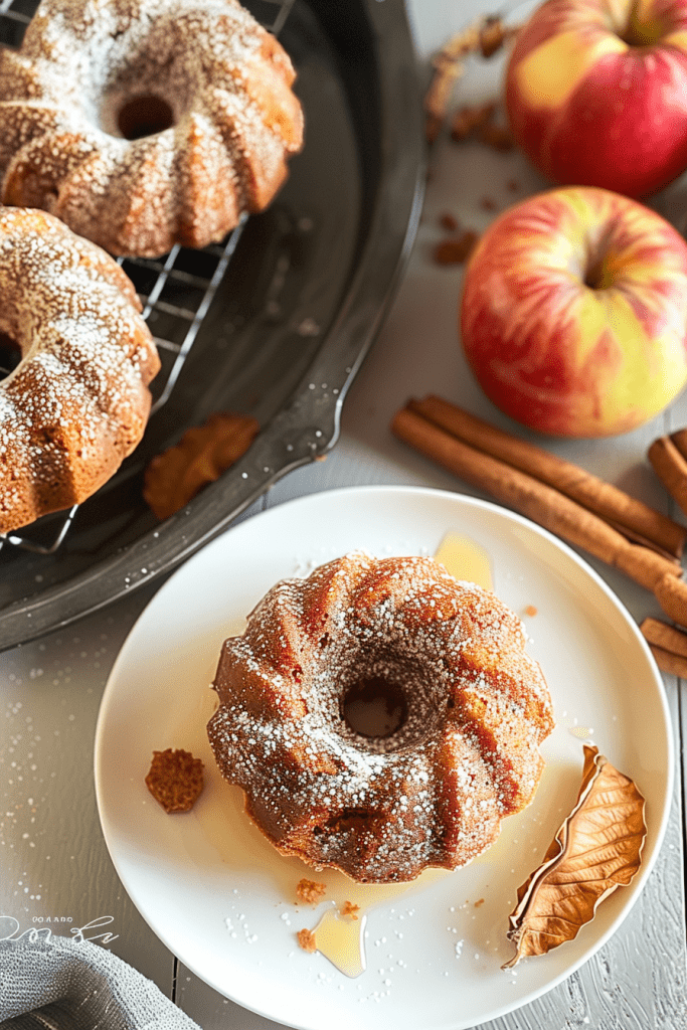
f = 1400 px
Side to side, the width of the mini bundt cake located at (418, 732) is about 3.9 in.
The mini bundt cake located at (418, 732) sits 17.2 in from the camera.
